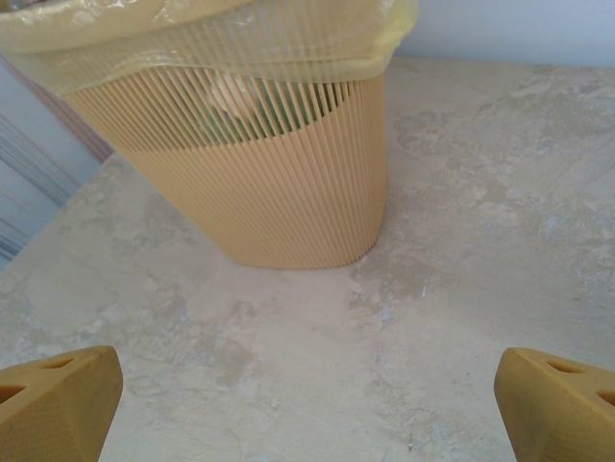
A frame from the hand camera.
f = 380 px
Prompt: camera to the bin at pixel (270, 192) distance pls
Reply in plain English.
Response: The depth is 29.9 centimeters.

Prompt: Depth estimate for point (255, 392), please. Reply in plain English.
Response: Around 35.4 centimeters.

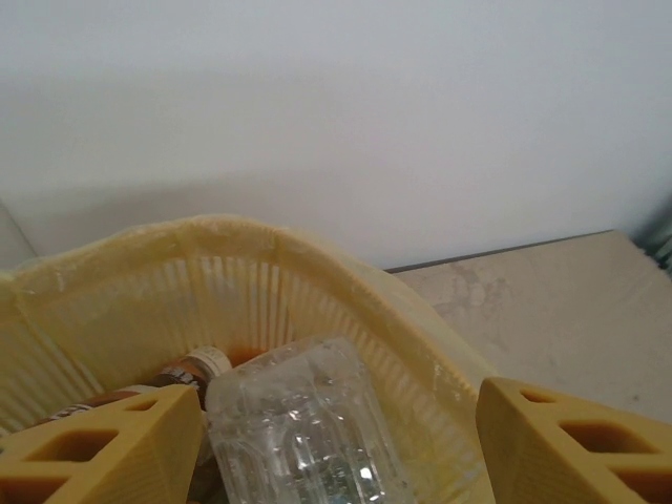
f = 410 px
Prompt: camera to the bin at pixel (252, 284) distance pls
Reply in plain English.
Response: The depth is 21.6 centimeters.

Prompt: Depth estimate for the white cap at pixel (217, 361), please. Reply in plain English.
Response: Around 24.4 centimeters.

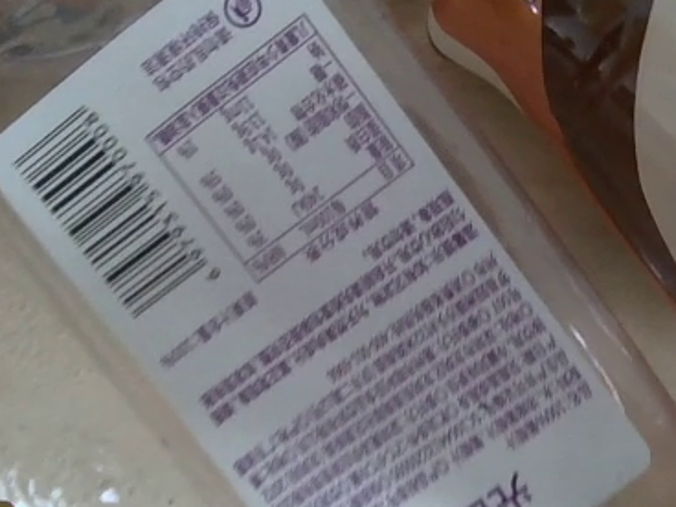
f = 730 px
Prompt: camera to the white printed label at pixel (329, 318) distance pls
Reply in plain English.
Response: The depth is 10.2 centimeters.

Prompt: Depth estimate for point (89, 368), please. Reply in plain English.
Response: Around 14.8 centimeters.

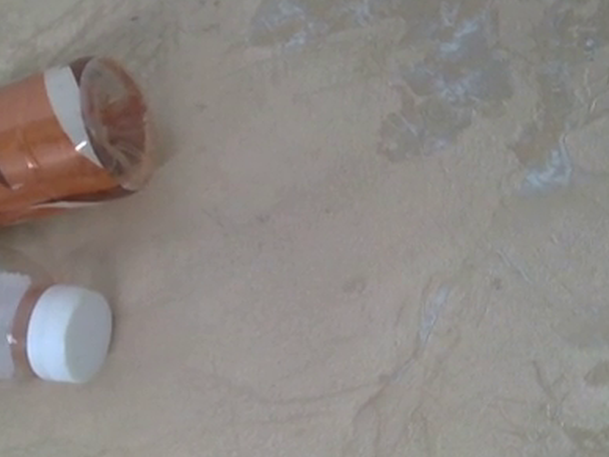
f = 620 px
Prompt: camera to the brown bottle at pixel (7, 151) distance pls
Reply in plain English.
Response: The depth is 23.1 centimeters.

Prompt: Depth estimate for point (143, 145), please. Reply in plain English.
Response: Around 26.5 centimeters.

